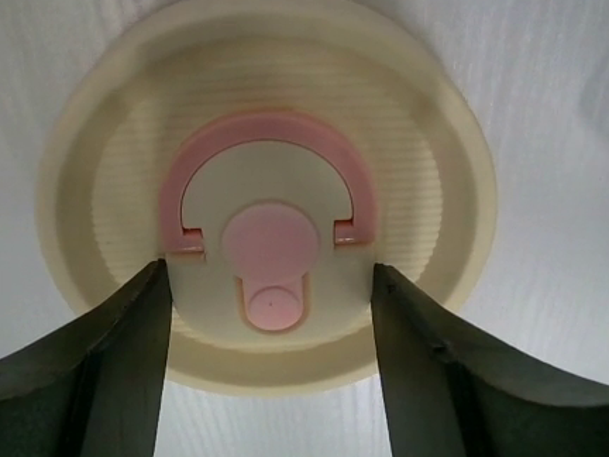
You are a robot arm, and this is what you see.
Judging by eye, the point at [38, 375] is 75 millimeters from the camera.
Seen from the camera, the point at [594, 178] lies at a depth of 164 millimeters.
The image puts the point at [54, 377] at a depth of 73 millimeters.
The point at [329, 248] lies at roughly 142 millimeters from the camera.
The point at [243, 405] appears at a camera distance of 216 millimeters.
